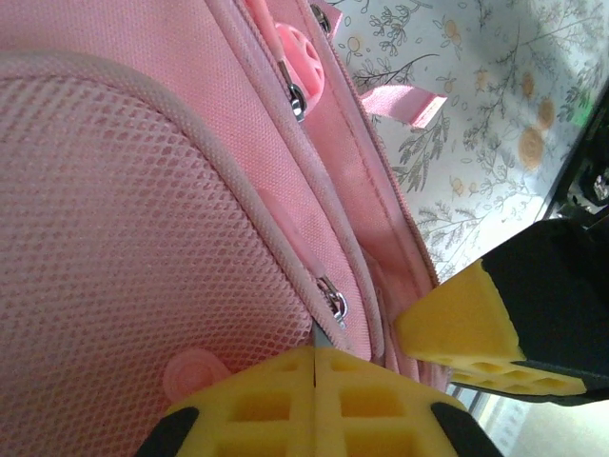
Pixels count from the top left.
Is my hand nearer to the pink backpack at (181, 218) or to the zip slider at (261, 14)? pink backpack
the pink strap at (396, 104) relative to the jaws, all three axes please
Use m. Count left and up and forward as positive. [-0.052, 0.042, 0.169]
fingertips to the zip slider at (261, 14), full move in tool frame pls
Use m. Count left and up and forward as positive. [0.016, 0.082, 0.059]
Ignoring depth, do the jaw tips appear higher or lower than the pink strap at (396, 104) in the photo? lower
